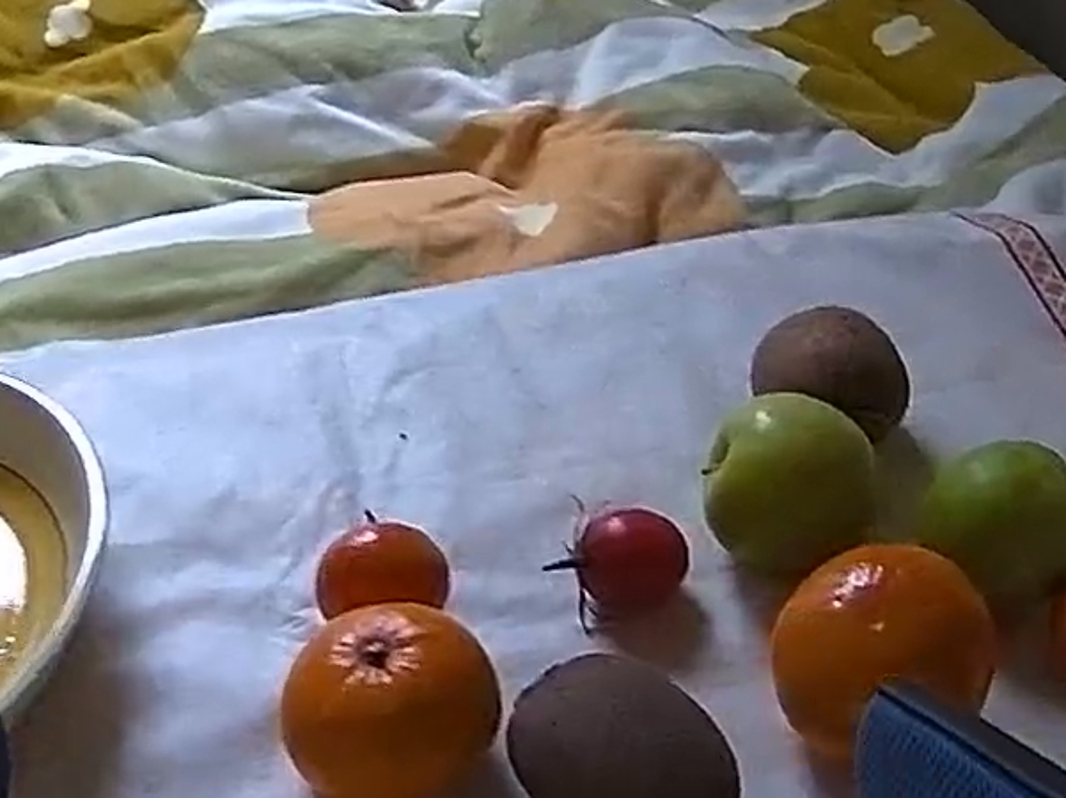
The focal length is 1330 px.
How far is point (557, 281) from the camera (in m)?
0.53
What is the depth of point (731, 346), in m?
0.49
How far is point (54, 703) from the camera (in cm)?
38.4
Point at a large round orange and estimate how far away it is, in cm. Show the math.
Pixel: (387, 710)
Endpoints: (281, 708), (499, 708)
Apparent size = 499 − 281 = 218 px
Physical size ≈ 5.7 cm
Distance = focal length × physical size / apparent size = 1330 × 5.7 / 218 = 34.8 cm
